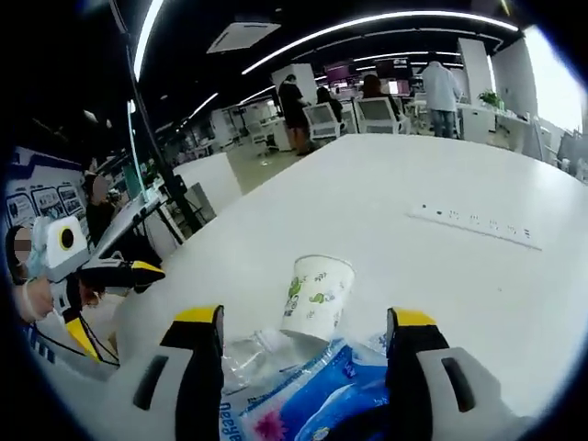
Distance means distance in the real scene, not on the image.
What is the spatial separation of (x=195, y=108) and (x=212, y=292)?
5.82 meters

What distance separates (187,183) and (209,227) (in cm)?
142.1

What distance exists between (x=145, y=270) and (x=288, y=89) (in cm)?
336.0

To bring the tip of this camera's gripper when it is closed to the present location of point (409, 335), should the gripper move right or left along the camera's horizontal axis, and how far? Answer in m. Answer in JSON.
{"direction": "right", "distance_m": 0.039}

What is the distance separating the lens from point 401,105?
7.850 feet

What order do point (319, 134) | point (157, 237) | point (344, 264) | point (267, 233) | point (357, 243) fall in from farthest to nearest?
point (319, 134), point (157, 237), point (267, 233), point (357, 243), point (344, 264)

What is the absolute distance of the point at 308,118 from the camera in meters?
2.53

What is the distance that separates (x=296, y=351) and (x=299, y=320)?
0.06 metres

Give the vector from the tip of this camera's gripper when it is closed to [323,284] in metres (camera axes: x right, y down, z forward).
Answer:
(0.009, 0.002, 0.048)

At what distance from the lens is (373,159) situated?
549 mm

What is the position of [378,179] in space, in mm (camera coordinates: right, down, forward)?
(184, -106, 438)

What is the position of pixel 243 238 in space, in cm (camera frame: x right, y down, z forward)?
(-12.0, 3.1, 38.7)

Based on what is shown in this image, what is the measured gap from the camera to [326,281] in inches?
6.96

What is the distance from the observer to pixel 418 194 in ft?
1.13

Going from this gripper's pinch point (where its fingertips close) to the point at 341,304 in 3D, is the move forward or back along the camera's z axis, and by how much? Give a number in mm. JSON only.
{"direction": "forward", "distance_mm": 43}

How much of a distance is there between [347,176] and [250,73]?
5804mm

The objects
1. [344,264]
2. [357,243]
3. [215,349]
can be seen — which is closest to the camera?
[215,349]

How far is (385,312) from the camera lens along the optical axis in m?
0.19

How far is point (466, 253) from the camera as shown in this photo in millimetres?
201

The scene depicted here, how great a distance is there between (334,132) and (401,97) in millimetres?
1386

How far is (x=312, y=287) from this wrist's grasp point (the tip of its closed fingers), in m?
0.05

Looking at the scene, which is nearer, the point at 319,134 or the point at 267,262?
the point at 267,262

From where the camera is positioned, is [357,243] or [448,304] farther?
[357,243]

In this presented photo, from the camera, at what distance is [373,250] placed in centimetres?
26.8

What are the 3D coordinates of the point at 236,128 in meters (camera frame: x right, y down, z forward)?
(-1.875, -2.718, 4.830)

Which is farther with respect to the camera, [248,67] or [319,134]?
[248,67]

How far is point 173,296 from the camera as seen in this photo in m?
0.29
